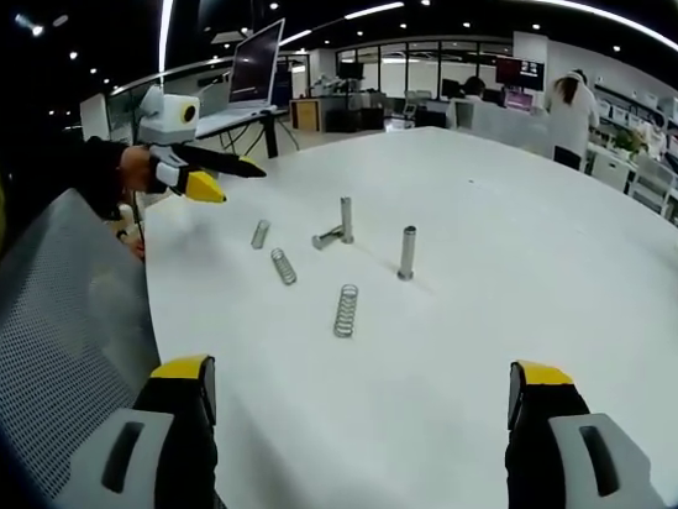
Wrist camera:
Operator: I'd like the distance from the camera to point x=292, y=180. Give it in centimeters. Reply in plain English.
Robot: 53 centimetres, roughly.
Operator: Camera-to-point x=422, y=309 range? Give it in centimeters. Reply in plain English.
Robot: Its depth is about 23 centimetres.
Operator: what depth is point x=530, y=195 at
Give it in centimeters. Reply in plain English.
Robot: 43 centimetres from the camera.
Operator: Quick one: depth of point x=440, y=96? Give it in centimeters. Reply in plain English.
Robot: About 443 centimetres from the camera.
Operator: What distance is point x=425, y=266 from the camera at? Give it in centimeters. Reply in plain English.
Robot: It's 28 centimetres away.
